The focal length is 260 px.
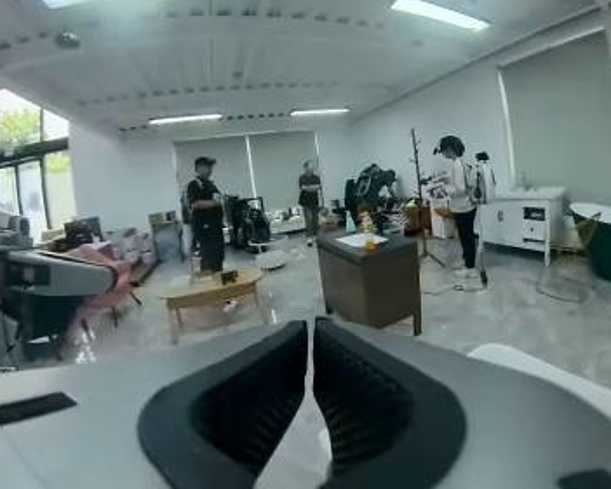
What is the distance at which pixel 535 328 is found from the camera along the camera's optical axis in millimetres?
1655

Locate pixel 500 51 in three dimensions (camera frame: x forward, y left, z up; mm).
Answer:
(2557, -2877, 2652)

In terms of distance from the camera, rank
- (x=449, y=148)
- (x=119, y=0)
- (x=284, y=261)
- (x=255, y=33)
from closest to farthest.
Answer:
1. (x=119, y=0)
2. (x=255, y=33)
3. (x=449, y=148)
4. (x=284, y=261)

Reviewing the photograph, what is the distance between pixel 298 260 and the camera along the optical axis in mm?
4438

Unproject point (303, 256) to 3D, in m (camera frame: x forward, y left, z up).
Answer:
(4.562, 0.030, -0.214)

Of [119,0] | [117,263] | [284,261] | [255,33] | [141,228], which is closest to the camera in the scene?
[119,0]

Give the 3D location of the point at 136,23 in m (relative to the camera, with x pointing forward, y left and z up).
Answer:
(1.593, 1.585, 1.896)

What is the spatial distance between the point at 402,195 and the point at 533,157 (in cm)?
294.4

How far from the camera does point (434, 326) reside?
2073 mm

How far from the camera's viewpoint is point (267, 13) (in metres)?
1.84

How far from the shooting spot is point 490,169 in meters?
2.35

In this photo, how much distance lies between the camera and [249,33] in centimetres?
192.7

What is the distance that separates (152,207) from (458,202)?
226.23 inches

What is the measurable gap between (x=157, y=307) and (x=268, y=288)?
4.619 ft

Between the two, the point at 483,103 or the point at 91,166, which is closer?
the point at 483,103

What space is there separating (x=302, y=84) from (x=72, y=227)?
16.005ft

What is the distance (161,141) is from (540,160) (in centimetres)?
697.0

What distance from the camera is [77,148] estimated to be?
14.739 feet

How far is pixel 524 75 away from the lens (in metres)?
2.43

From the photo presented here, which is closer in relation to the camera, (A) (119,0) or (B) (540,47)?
(A) (119,0)

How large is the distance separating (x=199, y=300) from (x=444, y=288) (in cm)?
242.8

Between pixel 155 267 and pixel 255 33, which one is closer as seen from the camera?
pixel 255 33

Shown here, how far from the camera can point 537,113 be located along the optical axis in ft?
8.18
